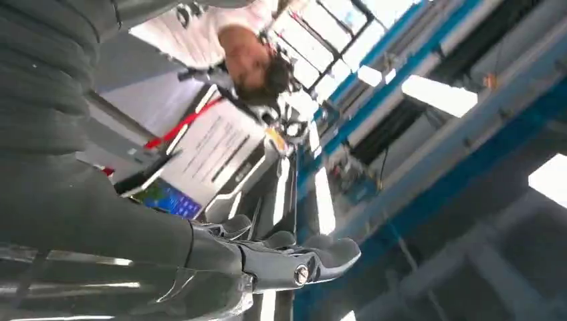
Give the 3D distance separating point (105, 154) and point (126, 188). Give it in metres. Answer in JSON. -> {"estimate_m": 0.20}
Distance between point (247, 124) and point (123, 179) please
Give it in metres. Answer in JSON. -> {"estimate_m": 6.55}
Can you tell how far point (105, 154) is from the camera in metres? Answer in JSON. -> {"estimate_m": 1.39}
